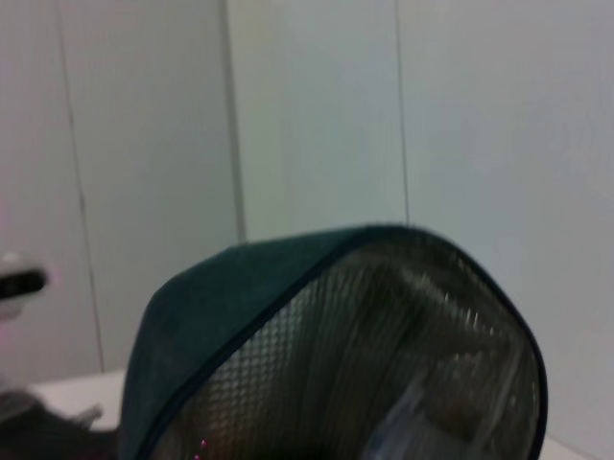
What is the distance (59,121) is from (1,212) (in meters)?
0.230

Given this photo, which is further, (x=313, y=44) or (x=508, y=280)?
(x=313, y=44)

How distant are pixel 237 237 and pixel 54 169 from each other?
0.416m

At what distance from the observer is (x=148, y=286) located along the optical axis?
134.6cm

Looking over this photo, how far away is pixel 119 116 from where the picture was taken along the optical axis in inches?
49.16

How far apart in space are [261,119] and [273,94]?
91 mm

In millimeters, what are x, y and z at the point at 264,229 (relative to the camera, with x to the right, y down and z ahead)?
(-99, -6, 1172)

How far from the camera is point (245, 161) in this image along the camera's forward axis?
4.068 ft

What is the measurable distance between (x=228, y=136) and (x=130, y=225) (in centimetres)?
29.6

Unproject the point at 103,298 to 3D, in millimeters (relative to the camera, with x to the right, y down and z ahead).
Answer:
(-479, 151, 1332)

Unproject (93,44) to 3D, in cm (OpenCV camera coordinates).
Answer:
(-45.2, -38.7, 120.7)

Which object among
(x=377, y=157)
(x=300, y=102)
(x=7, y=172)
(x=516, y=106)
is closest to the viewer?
(x=516, y=106)

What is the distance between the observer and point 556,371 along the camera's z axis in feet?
1.634

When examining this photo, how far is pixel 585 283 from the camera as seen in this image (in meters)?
0.459

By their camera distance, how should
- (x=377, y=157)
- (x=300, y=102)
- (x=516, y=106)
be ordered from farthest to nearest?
(x=300, y=102) → (x=377, y=157) → (x=516, y=106)

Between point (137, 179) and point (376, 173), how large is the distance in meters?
0.733

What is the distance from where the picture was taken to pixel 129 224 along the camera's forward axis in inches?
51.30

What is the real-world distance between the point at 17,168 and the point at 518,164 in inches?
42.37

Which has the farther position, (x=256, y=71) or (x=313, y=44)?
(x=256, y=71)

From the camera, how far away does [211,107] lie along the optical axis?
4.226 feet

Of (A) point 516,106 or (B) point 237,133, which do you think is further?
(B) point 237,133

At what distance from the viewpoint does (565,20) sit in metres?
0.436

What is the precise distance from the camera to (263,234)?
1.184 metres
